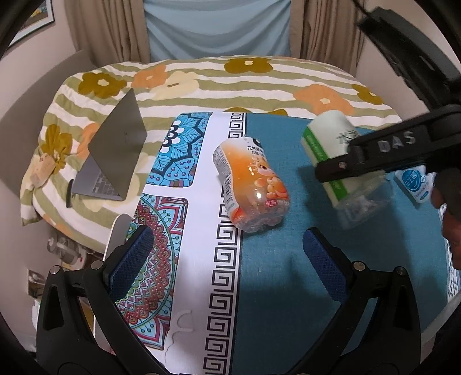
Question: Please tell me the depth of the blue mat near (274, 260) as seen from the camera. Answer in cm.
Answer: 16.4 cm.

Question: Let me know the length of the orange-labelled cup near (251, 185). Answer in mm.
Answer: 94 mm.

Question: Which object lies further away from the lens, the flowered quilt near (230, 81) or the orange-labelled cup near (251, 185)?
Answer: The flowered quilt.

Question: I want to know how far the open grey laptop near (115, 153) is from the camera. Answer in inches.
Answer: 15.7 in.

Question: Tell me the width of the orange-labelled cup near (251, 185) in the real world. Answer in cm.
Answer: 5.1 cm.

